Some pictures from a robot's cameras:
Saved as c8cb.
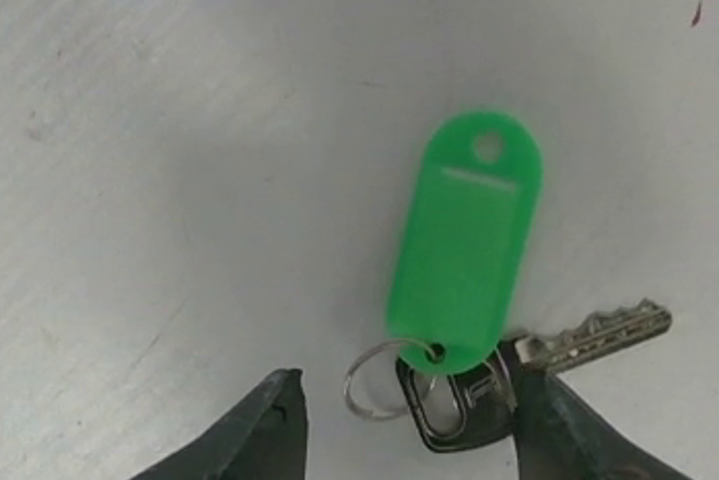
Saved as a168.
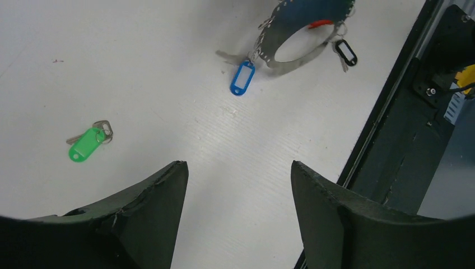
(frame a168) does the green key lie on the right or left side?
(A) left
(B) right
(A) left
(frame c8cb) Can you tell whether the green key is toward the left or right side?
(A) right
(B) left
(A) right
